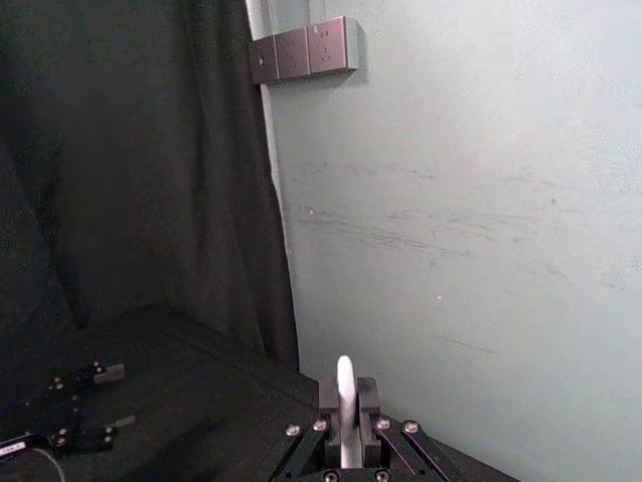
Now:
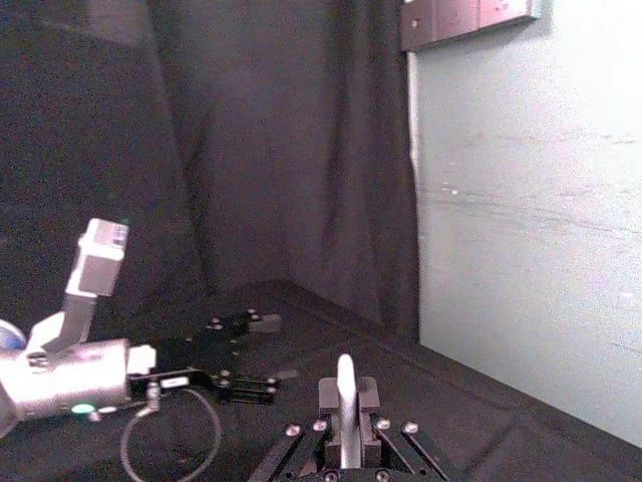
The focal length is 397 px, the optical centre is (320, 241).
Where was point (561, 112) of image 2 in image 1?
[382, 149]
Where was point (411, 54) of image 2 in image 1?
[263, 87]
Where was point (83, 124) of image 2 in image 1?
out of view
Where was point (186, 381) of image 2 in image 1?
[23, 445]
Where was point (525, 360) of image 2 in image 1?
[377, 353]
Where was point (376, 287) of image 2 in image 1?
[252, 299]
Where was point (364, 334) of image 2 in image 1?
[225, 357]
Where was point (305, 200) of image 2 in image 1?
[173, 226]
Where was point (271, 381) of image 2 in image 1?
[108, 430]
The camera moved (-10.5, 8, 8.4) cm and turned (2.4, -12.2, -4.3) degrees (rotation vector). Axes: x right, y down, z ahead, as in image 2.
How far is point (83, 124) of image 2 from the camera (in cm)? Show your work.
In image 1: out of view, so can't triangulate
Depth ≈ 66.7 cm
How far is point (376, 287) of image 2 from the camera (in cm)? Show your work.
In image 1: (252, 299)
Lens distortion: small
Without the rotation = (252, 299) rotated by (-2.4, 12.2, 4.3) degrees = (332, 313)
Parallax in x = 332 − 376 = -44 px
Pixels from centre = 332 − 320 = 12 px
Depth = (focal length × move right − pixels from centre × move ahead) ÷ parallax = (397 × (-10.5) − 12 × 8.4) ÷ (-44) = (-4168.5 − 100.8) ÷ (-44) = -4269.3 ÷ (-44) = 97.0 cm
